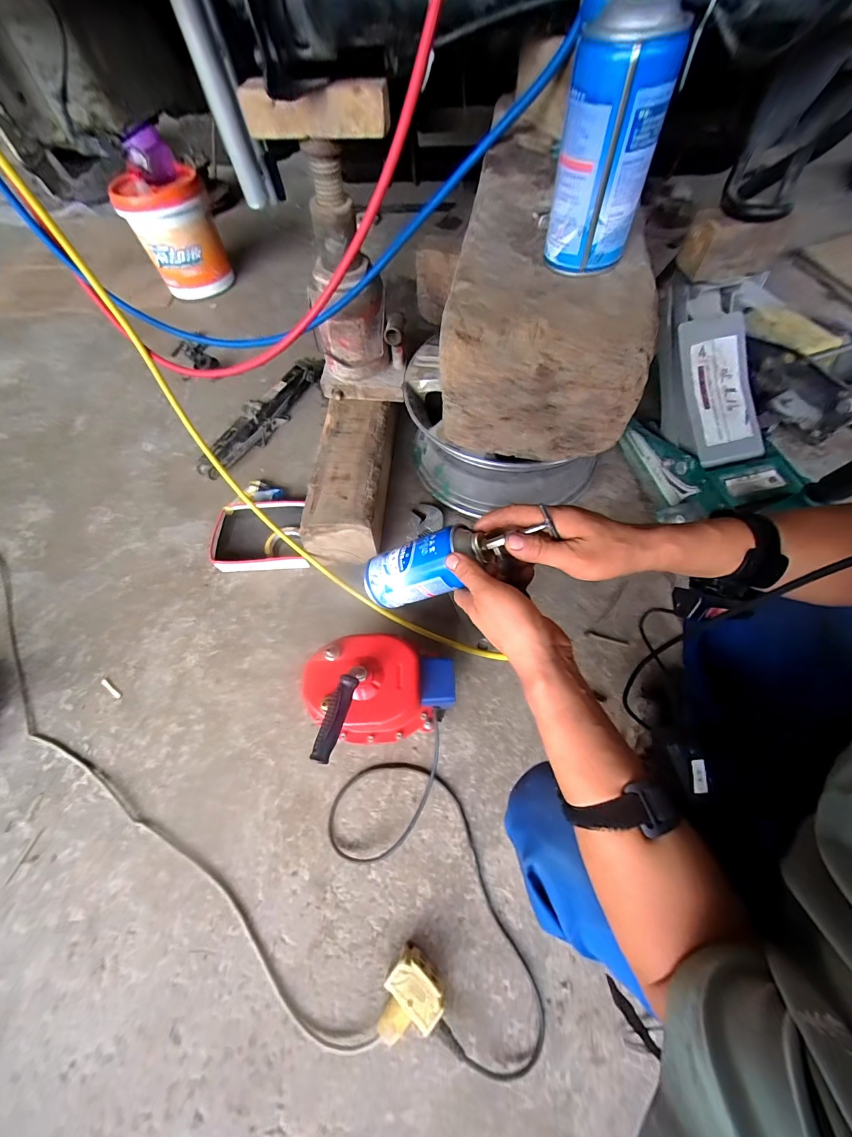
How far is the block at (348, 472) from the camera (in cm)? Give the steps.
Endpoints: (360, 400), (336, 566)
True size ≈ 36.9 cm
Size in the image = √((360 − 336)² + (566 − 400)²) = 168 px
Focal length ≈ 380 px
Depth = focal length × true size ÷ size in the image = 380 × 36.9 ÷ 168 = 83.5 cm
